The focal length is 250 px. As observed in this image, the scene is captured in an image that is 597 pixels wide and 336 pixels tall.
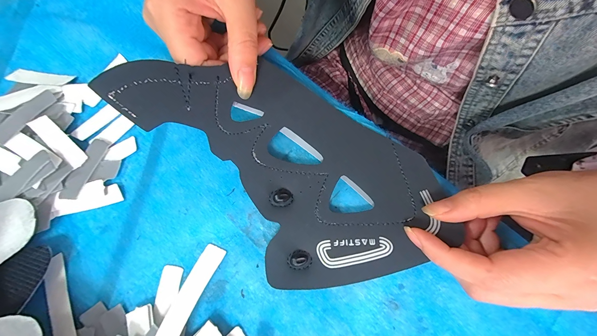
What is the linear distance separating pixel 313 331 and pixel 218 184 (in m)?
0.113

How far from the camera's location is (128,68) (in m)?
0.144

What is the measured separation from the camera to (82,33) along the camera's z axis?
20.8 cm

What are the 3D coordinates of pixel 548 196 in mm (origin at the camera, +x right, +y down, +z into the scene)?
(139, 16, 141)

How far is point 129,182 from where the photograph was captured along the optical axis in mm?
181

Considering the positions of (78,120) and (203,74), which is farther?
(78,120)

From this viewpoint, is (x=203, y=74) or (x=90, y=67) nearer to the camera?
(x=203, y=74)

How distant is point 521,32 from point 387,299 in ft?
0.620

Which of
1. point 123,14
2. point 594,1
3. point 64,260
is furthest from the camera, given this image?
point 123,14

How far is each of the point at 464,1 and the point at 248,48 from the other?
157mm

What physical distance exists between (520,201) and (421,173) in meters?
0.055

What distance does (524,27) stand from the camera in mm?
157

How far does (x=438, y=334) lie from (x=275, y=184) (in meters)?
0.141

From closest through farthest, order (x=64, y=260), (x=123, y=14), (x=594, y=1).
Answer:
(x=594, y=1)
(x=64, y=260)
(x=123, y=14)

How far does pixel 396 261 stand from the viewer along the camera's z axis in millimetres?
159

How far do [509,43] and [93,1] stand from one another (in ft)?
1.062

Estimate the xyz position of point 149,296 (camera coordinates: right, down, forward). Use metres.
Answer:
(-0.095, 0.081, 0.161)

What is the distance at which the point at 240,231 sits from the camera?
175 millimetres

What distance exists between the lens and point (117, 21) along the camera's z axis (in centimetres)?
21.6

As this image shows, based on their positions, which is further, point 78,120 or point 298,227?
point 78,120

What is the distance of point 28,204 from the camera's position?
0.164 meters

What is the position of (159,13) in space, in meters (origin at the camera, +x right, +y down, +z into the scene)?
(-0.082, -0.092, 0.150)

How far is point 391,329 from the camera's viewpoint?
0.525 feet
